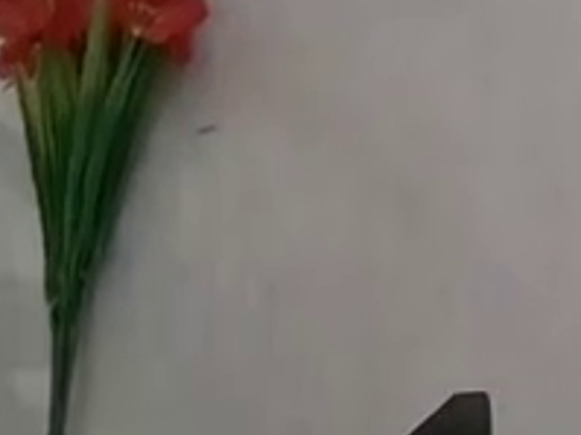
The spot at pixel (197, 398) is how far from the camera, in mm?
350 mm
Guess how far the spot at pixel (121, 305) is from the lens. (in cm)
38.7 cm
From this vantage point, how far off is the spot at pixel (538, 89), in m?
0.322 m
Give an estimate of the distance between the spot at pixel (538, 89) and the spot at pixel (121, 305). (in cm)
18.2 cm
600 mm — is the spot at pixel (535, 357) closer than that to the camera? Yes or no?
Yes
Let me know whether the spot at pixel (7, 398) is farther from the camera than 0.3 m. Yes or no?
Yes
